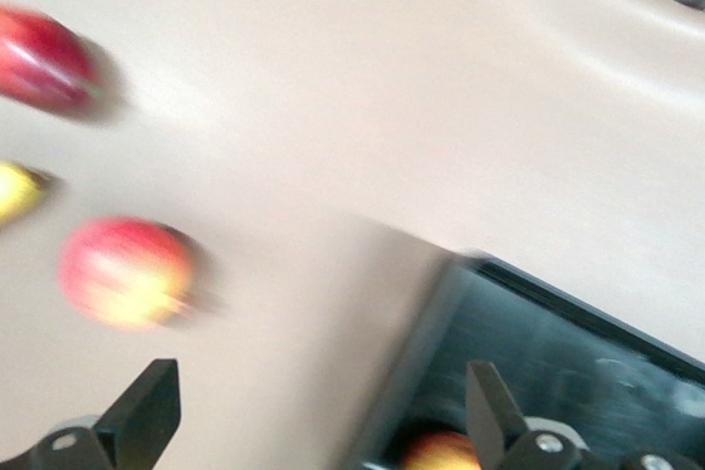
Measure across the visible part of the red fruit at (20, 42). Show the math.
Physical span ~ 6.1 cm
Edge pixels: (3, 94), (31, 11)
Span in the image = sqrt((31 - 3)**2 + (94 - 11)**2) = 88 px
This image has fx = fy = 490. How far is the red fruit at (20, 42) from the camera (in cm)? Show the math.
Depth = focal length * physical span / span in the image = 490 * 6.1 / 88 = 34.0 cm
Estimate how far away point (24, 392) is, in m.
0.392
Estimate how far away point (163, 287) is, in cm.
33.7
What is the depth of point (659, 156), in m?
0.390
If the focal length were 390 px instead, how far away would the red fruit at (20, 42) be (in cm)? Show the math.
Depth = focal length * physical span / span in the image = 390 * 6.1 / 88 = 27.0 cm
